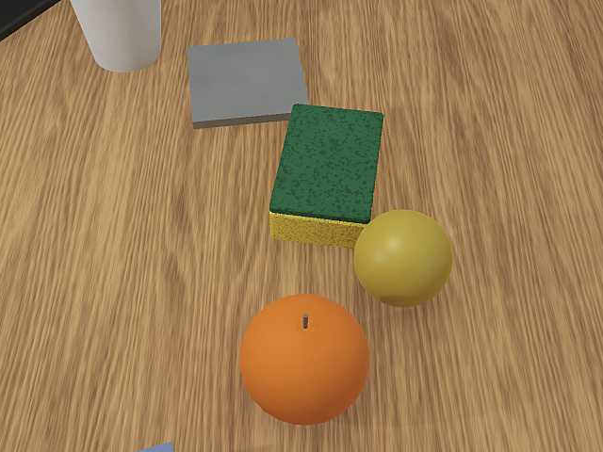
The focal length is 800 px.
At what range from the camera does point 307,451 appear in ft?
1.382

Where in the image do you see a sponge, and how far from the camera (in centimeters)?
[326, 176], 50.1 centimeters

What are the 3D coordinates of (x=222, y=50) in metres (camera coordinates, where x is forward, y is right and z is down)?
(0.619, -0.061, -0.136)

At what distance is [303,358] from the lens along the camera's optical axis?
15.29 inches

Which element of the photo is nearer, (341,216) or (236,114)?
(341,216)

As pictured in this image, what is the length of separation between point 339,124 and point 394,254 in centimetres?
12.6

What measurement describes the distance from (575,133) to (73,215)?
352mm

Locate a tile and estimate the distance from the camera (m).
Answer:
[245, 82], 0.595 m

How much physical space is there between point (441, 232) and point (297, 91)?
0.618 ft

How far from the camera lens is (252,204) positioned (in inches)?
20.82

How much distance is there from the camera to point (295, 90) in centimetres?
59.0

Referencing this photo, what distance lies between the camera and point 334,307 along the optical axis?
1.347 ft

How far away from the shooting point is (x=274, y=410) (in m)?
0.400

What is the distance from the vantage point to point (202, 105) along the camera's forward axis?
1.899ft

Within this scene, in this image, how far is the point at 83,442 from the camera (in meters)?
0.423

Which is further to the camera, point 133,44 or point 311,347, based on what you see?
point 133,44

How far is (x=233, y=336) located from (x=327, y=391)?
92mm

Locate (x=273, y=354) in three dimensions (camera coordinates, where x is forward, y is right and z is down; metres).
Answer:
(0.392, -0.014, 0.063)

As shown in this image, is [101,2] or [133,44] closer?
[101,2]

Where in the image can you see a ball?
(403,258)
